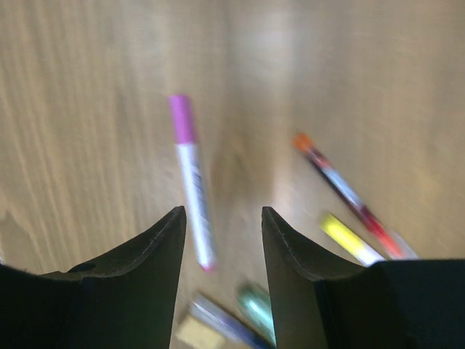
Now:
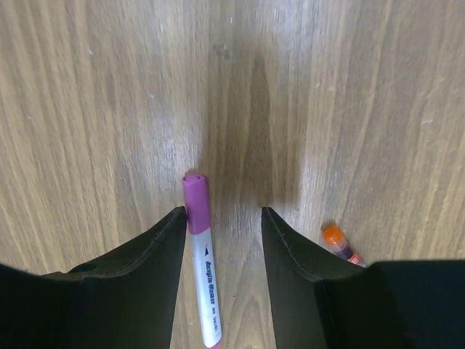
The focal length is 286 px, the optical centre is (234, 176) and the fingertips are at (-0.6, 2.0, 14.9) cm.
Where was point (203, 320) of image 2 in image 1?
[196, 237]
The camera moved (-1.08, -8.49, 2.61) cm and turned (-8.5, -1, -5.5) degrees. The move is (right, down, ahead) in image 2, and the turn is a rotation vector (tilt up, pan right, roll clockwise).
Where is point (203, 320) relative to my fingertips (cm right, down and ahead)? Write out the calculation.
Same point in image 1: (196, 237)
Lens distortion: small
Corrected for the turn = (196, 237) rotated by (8.5, 1, 5.5) degrees = (198, 190)
Disparity in y = 190 - 320 = -130 px
Pixels from centre = 190 - 176 = 14 px
Depth = (focal length * move down - pixels from centre * move ahead) / disparity = (286 * (-8.49) - 14 * 2.61) / (-130) = (-2428.14 - 36.54) / (-130) = -2464.68 / (-130) = 19.0 cm
Right of the camera = (x - centre x) * depth / focal length = (203 - 234) * 19.0 / 286 = -2.1 cm
Down from the camera = (y - centre y) * depth / focal length = (320 - 176) * 19.0 / 286 = 9.6 cm
From the fingertips = (right, down, depth) - fingertips = (-2.1, 9.6, 19.0) - (-0.6, 2.0, 14.9) = (-1.5, 7.6, 4.1) cm
Would closing now pinch that exact spot? no
